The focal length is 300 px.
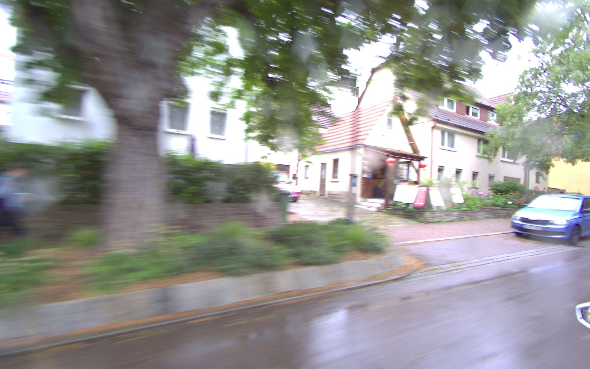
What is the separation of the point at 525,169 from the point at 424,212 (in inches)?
734

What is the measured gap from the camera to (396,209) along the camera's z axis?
541 inches

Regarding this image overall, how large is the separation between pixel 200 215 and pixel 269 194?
2.11 m

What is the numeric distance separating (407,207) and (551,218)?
4.89m

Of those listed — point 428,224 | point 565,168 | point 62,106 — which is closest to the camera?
point 62,106

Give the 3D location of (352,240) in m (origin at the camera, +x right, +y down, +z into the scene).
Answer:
(1.05, 0.98, 5.79)

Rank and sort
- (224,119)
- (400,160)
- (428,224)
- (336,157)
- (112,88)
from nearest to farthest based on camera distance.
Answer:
(112,88) < (428,224) < (224,119) < (400,160) < (336,157)

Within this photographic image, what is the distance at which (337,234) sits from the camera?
18.7 feet

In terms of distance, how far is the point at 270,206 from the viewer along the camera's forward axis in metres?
8.96

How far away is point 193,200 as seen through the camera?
793cm

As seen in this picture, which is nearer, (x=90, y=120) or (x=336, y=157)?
(x=90, y=120)

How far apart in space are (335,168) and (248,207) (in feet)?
33.2

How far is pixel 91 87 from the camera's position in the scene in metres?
4.11

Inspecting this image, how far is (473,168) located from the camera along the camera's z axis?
70.7 feet

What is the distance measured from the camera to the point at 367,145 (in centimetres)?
1571

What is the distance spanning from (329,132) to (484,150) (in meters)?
12.2

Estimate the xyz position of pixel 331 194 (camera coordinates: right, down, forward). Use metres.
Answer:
(1.98, 0.43, 17.78)

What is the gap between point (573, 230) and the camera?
952 centimetres

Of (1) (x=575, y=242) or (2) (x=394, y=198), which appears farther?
(2) (x=394, y=198)

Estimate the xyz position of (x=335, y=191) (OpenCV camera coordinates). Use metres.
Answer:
(2.18, 0.26, 17.48)

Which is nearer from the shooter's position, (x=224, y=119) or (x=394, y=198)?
(x=224, y=119)

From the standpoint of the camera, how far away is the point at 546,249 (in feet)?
25.7

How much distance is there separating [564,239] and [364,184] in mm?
8265
